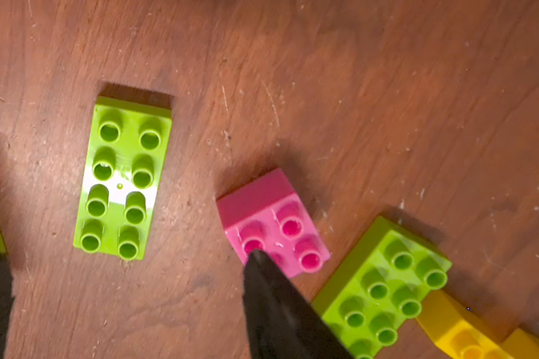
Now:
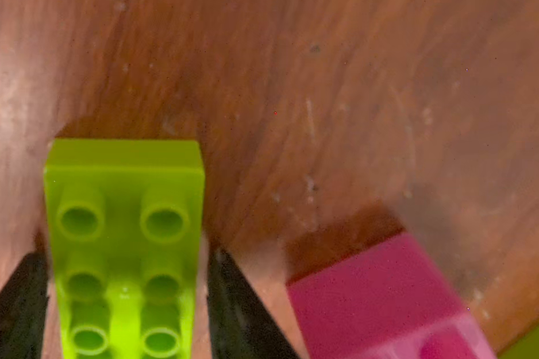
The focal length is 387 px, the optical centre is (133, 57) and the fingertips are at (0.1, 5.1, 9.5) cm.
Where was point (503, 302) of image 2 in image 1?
[339, 220]
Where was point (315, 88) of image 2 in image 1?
[226, 80]
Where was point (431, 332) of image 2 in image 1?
[283, 204]
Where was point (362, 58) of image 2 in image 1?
[247, 66]
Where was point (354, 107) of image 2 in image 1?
[246, 92]
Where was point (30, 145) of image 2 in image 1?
[81, 103]
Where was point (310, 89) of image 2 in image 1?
[223, 81]
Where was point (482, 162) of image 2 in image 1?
[313, 127]
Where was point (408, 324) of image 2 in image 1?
[272, 200]
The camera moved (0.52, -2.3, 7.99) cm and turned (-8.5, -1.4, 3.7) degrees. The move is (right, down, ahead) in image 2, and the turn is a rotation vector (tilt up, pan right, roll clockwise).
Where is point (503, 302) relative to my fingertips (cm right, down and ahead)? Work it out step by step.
Same point in image 1: (339, 220)
Lens distortion: small
Without the rotation = (339, 220) rotated by (8.5, 1.4, -3.7) degrees = (349, 144)
Disparity in y = 144 - 302 = -158 px
Pixels from centre = 144 - 57 = 87 px
Depth = (focal length * move down - pixels from centre * move ahead) / disparity = (387 * (-2.3) - 87 * 7.99) / (-158) = (-890.1 - 695.13) / (-158) = -1585.23 / (-158) = 10.0 cm
Right of the camera ~ 9.6 cm
Down from the camera ~ 5.9 cm
From the fingertips = (right, down, depth) - fingertips = (9.6, 5.9, 10.0) - (0.1, 5.1, 9.5) = (9.5, 0.8, 0.5) cm
Would closing now pinch that exact spot? no
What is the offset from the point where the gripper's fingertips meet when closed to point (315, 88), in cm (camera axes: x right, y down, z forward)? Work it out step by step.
Same point in image 1: (226, 80)
Lens distortion: small
Without the rotation = (226, 80) rotated by (8.5, 1.4, -3.7) degrees = (236, 16)
Disparity in x = 236 - 315 = -79 px
Pixels from centre = 236 - 133 = 103 px
Depth = (focal length * move right - pixels from centre * move ahead) / disparity = (387 * 0.52 - 103 * 7.99) / (-79) = (201.24 - 822.97) / (-79) = -621.73 / (-79) = 7.9 cm
Right of the camera = (x - centre x) * depth / focal length = (315 - 133) * 7.9 / 387 = 3.7 cm
Down from the camera = (y - centre y) * depth / focal length = (88 - 57) * 7.9 / 387 = 0.6 cm
From the fingertips = (right, down, depth) - fingertips = (3.7, 0.6, 7.9) - (0.1, 5.1, 9.5) = (3.6, -4.5, -1.6) cm
Would closing now pinch that exact spot? no
